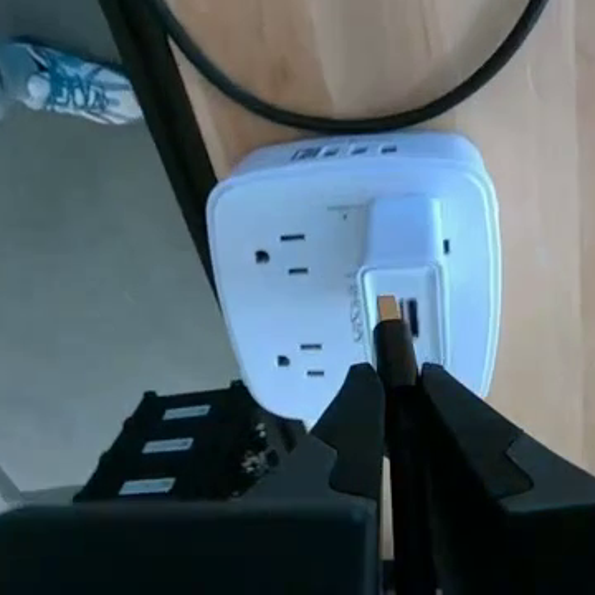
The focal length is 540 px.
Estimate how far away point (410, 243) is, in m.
0.15
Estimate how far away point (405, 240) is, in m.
0.15
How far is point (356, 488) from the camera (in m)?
0.06
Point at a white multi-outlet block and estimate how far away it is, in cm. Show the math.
Position in the image: (352, 217)
Edges: (218, 293), (500, 252)
Apparent size = sqrt((500 - 218)^2 + (293 - 252)^2) = 285 px
Actual size: about 10.1 cm
Depth = focal length * actual size / apparent size = 540 * 10.1 / 285 = 19.1 cm
